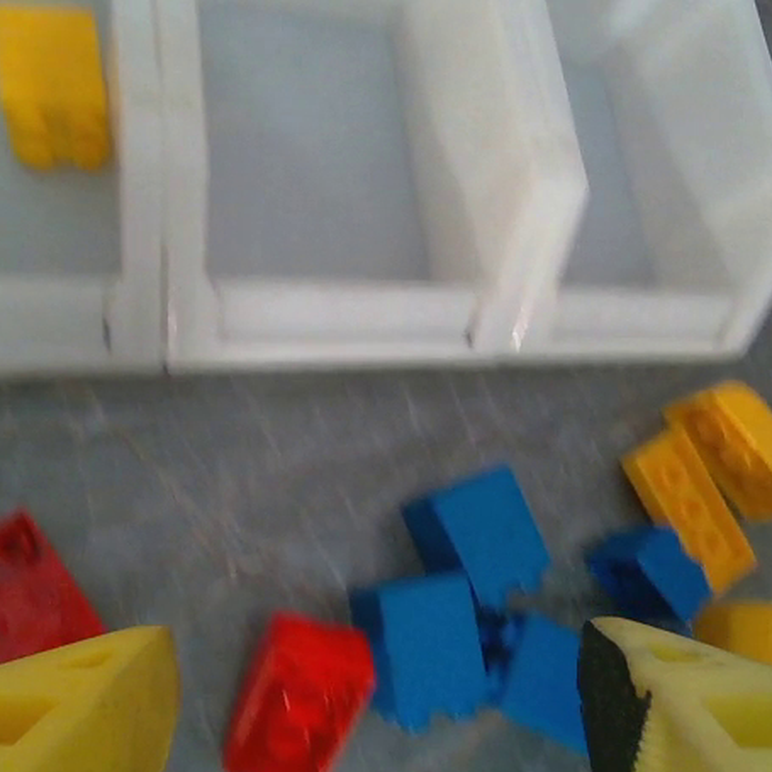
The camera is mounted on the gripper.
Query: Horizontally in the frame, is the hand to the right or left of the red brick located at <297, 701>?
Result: right
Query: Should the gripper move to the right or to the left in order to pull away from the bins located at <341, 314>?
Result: right
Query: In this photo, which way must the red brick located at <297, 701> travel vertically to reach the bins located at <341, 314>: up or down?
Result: up
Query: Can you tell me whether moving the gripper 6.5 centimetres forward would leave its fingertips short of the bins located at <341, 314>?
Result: yes
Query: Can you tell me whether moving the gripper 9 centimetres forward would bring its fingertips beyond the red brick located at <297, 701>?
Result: yes
